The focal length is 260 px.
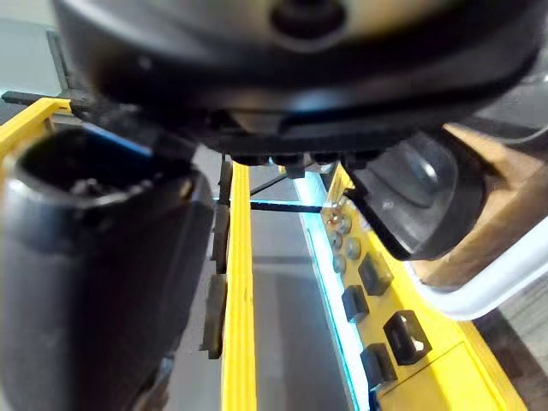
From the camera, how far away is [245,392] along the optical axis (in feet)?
1.363

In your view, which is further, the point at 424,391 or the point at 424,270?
the point at 424,391

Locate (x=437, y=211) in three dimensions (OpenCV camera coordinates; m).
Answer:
(0.153, -0.001, 0.250)

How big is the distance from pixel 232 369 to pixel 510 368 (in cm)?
72.2

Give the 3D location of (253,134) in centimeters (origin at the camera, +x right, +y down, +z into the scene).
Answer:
(-0.7, -1.9, 6.4)

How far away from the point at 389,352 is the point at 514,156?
0.786 metres

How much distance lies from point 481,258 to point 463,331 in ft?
1.557

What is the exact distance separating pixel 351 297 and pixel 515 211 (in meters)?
0.870

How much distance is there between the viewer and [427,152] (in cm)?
25.9

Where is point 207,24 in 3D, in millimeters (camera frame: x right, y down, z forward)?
(-11, -30, 41)

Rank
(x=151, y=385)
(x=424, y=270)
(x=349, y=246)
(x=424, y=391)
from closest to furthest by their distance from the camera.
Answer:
1. (x=151, y=385)
2. (x=424, y=270)
3. (x=424, y=391)
4. (x=349, y=246)

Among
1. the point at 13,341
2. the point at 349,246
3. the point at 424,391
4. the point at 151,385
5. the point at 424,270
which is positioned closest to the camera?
the point at 13,341

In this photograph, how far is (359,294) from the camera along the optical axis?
99.3cm

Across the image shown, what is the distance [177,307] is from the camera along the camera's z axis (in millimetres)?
64

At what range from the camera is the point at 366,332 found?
0.930 meters

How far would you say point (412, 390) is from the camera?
70.7 cm

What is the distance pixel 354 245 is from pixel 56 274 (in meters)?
1.054

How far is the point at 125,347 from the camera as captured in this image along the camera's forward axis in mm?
50

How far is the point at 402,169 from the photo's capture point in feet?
0.957

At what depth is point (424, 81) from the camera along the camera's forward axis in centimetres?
4.9

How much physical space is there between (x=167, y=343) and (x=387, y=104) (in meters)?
0.075

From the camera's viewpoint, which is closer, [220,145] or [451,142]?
[220,145]

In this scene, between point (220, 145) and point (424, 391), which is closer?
point (220, 145)
